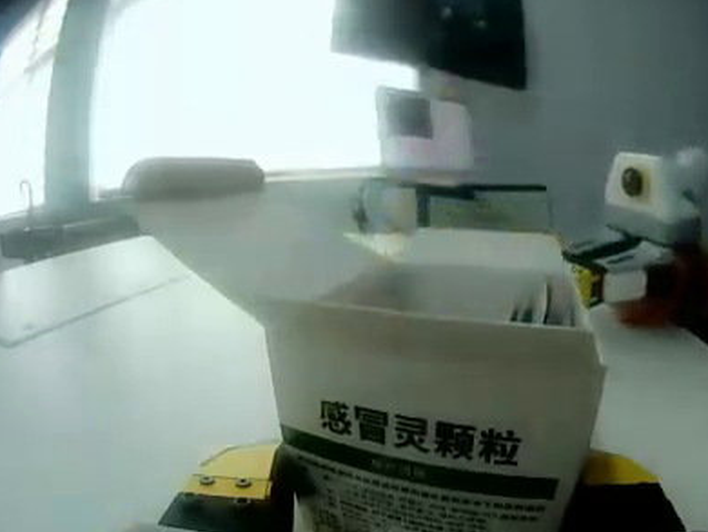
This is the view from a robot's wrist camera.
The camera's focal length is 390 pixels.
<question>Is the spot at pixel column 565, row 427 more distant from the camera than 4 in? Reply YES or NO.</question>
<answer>NO.</answer>
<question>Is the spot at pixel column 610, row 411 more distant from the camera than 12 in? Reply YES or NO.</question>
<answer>NO.</answer>
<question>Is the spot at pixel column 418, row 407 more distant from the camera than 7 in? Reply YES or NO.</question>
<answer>NO.</answer>
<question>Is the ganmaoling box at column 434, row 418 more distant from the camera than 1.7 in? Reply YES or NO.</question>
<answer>YES.</answer>
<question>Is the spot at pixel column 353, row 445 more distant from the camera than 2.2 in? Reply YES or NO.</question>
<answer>YES.</answer>
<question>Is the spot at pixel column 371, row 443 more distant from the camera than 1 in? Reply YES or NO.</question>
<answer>YES.</answer>
